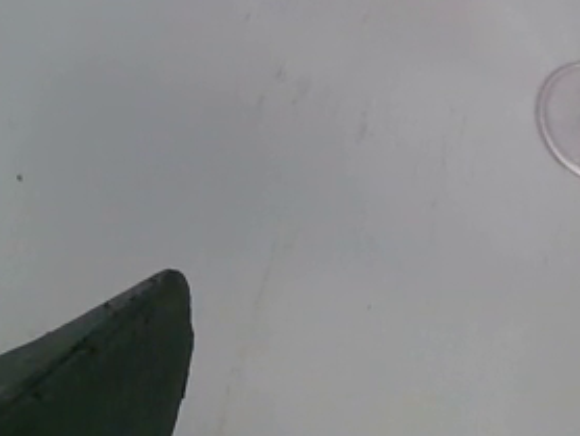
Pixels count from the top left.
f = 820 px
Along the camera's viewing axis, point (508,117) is 39.3 cm out.
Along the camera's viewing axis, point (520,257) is 37.0 cm out.
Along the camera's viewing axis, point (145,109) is 37.3 cm out.
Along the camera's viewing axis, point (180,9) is 39.1 cm out.
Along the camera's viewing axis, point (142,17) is 38.7 cm out.
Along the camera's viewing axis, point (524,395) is 35.0 cm out.
